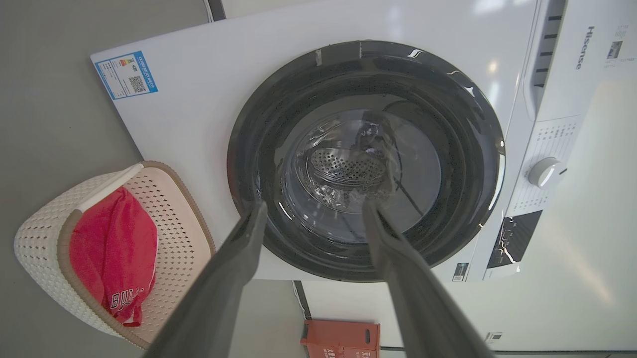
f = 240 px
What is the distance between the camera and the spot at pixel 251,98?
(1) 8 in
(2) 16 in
(2)
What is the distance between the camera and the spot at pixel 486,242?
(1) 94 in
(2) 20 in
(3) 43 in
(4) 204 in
(2)
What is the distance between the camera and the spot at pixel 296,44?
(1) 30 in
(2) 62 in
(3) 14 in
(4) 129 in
(3)
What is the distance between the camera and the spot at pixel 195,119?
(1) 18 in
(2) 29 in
(1)
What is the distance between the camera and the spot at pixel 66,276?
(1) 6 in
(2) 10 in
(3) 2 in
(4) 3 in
(2)
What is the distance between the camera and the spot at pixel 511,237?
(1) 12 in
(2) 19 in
(2)
